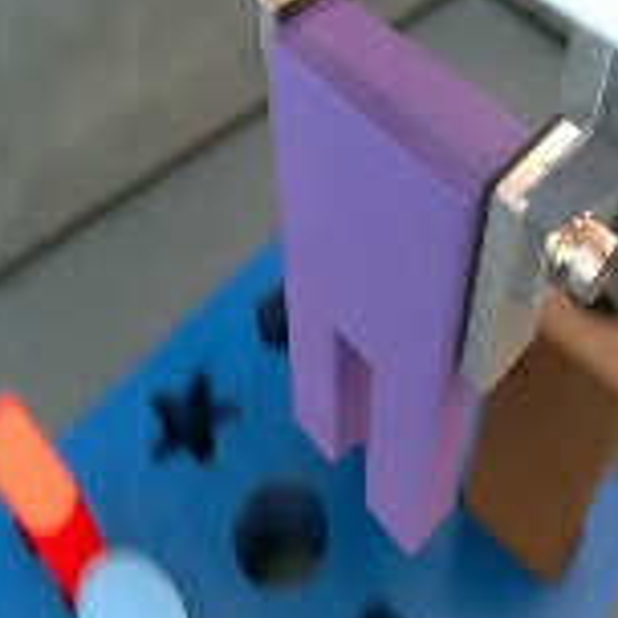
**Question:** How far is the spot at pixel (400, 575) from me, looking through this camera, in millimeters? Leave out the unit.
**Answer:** 264

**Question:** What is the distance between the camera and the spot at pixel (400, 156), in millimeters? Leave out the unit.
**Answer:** 118

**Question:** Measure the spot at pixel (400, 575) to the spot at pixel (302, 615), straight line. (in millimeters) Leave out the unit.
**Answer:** 43

